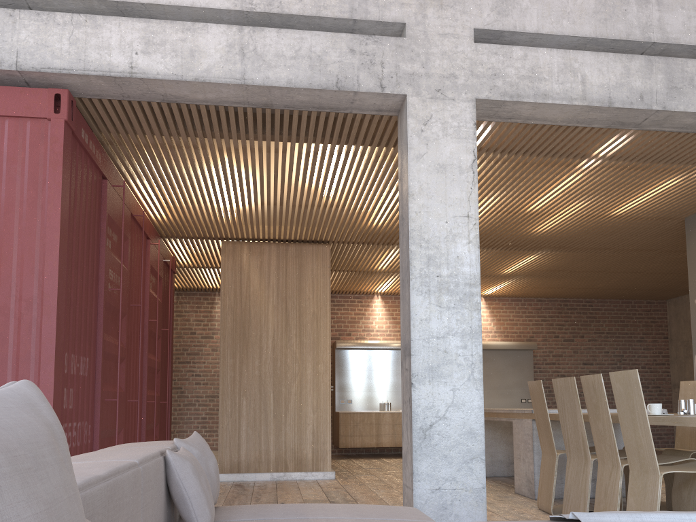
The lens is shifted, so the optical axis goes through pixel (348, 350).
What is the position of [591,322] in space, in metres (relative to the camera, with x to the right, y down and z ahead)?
(5.27, -0.61, 12.90)

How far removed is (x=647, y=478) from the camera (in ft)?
12.7

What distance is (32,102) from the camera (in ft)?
13.6

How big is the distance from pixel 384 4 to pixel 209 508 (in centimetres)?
394

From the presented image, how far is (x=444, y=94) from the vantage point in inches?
175

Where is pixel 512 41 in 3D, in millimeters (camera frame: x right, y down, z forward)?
(1291, -2436, 4688)

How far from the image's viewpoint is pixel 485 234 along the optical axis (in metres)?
8.09

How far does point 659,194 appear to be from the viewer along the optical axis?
6.57 m

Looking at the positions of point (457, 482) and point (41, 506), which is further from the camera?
point (457, 482)

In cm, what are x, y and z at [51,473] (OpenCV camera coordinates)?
(-32, 13, 65)

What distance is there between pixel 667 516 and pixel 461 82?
341 centimetres

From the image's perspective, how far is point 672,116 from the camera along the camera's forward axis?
4.77m

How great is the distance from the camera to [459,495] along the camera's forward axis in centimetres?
417

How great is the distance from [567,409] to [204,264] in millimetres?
6636

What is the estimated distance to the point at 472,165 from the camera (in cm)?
442

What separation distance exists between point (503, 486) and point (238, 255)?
452 cm

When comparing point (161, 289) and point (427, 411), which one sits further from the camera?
point (161, 289)

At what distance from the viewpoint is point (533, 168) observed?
19.1 feet

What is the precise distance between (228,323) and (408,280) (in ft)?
13.6

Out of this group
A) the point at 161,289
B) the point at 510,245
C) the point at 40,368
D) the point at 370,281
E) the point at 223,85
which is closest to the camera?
the point at 40,368

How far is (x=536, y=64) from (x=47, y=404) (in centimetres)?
476

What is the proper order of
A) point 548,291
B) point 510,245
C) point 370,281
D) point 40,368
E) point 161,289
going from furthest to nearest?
point 548,291, point 370,281, point 510,245, point 161,289, point 40,368

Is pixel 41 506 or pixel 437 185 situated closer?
pixel 41 506
